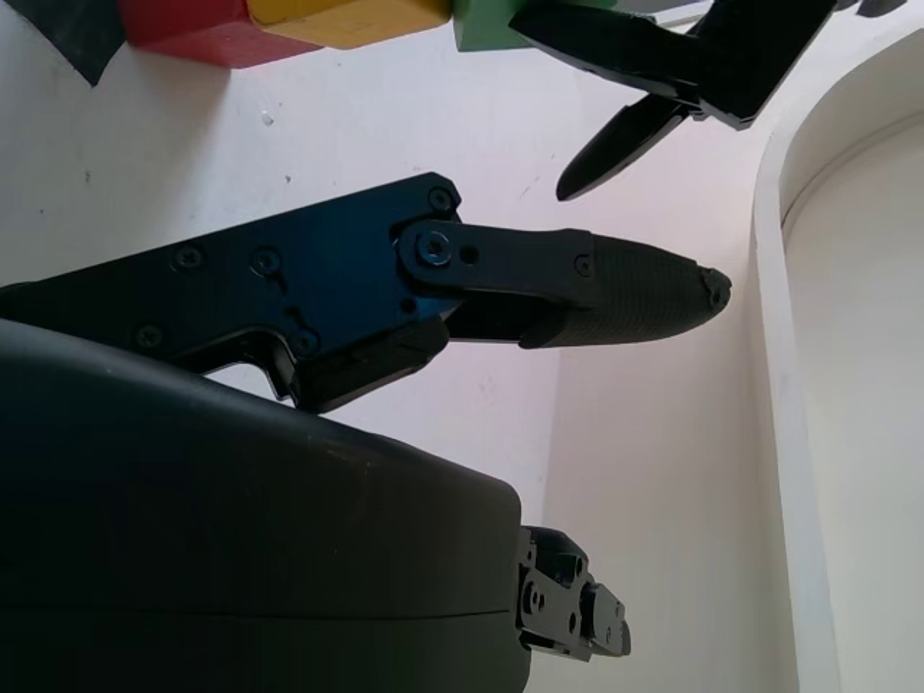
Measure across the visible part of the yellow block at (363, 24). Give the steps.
Actual span ≈ 5.5 cm
Opposite edges: (256, 24), (441, 24)
Span in pixels = 441 − 256 = 185 px
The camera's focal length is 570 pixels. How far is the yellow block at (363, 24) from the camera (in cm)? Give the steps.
Depth = focal length × actual span / span in pixels = 570 × 5.5 / 185 = 16.9 cm
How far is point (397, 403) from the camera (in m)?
0.300
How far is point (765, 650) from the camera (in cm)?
47.1
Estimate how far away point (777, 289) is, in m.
0.547
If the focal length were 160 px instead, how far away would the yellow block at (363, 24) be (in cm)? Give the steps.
Depth = focal length × actual span / span in pixels = 160 × 5.5 / 185 = 4.8 cm
